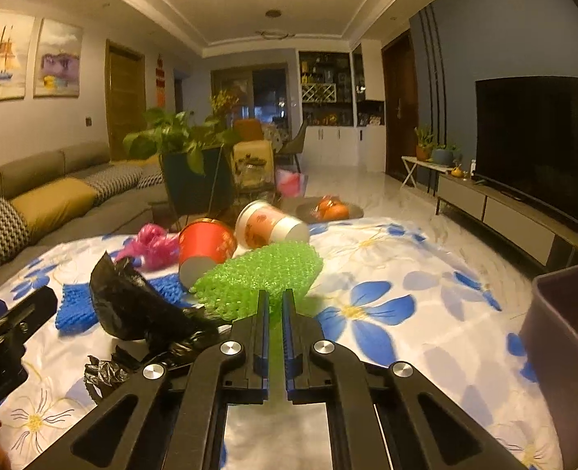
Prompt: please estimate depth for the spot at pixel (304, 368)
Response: 0.07 meters.

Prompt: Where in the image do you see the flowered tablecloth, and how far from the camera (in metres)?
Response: (399, 264), 0.26 meters

